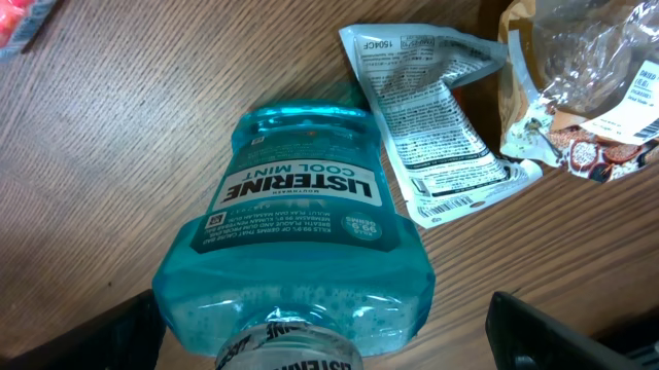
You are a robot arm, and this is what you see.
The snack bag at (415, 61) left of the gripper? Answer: No
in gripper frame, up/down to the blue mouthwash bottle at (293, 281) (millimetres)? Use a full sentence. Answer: Seen from the wrist camera, the blue mouthwash bottle at (293, 281) sits off the gripper axis vertically, at 20 mm up.
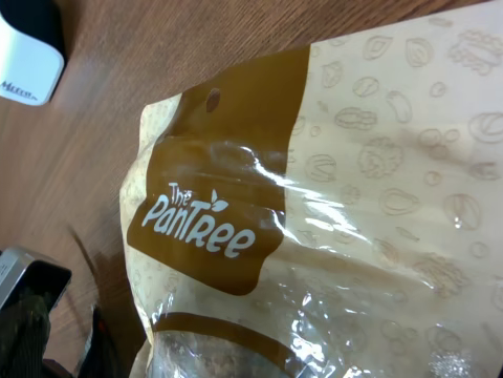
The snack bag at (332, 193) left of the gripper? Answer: No
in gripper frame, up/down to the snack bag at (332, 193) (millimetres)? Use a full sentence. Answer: Seen from the wrist camera, the snack bag at (332, 193) sits off the gripper axis vertically, at 35 mm up.
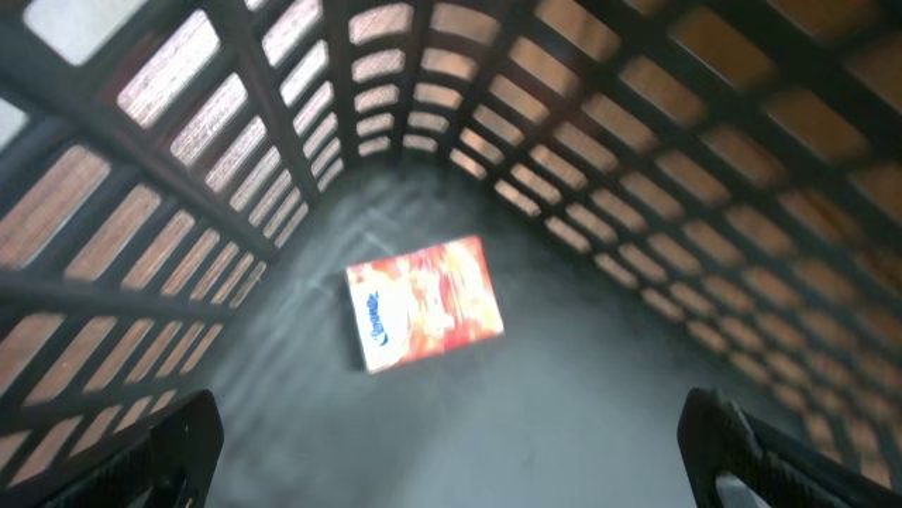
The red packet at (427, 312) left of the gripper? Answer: Yes
